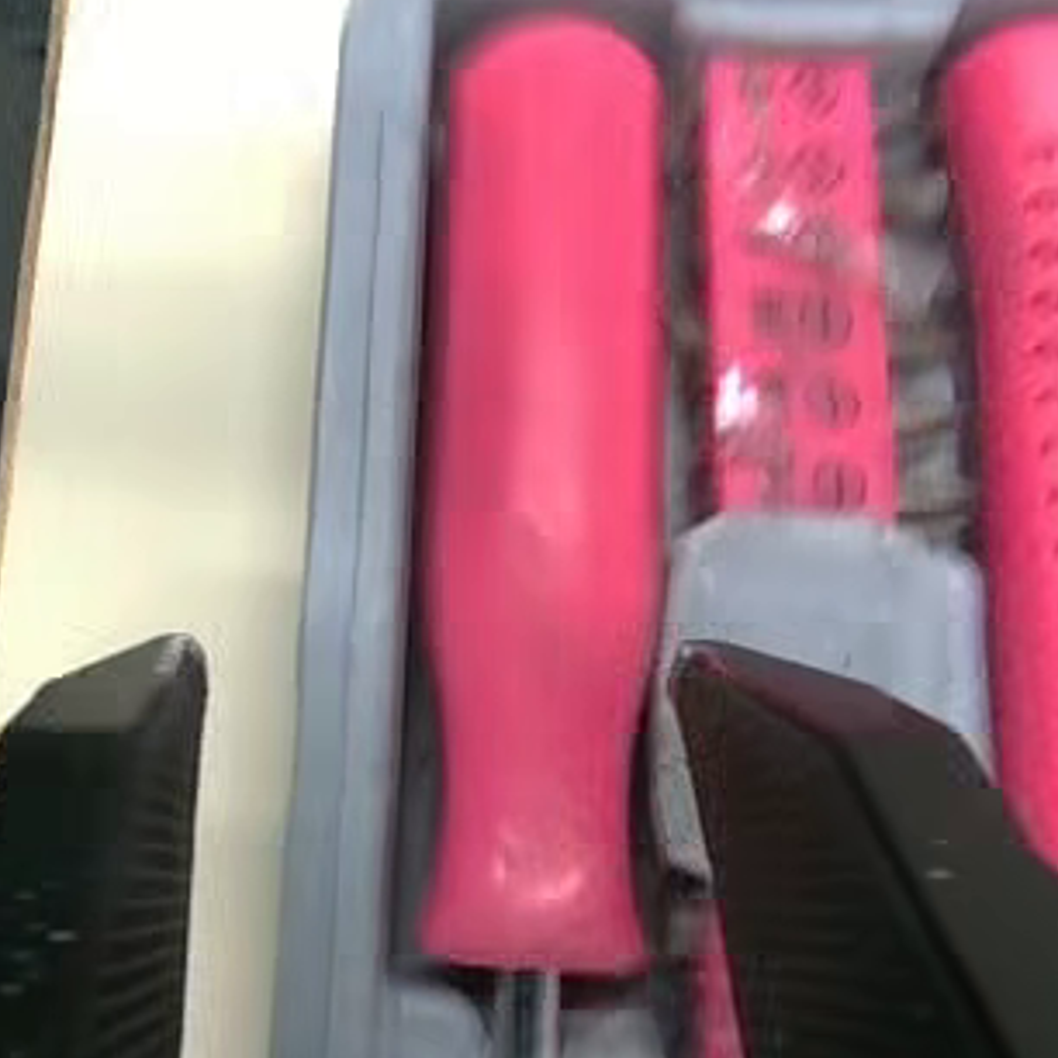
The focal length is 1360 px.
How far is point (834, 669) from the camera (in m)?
0.12
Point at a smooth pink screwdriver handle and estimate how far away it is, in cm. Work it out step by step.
Pixel: (541, 378)
Edge pixels: (542, 19), (542, 969)
Size in pixels = 969 − 19 = 950 px
Actual size ≈ 8.7 cm
Distance from the camera = focal length × actual size / size in pixels = 1360 × 8.7 / 950 = 12.5 cm
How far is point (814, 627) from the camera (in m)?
0.12
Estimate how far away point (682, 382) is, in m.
0.13
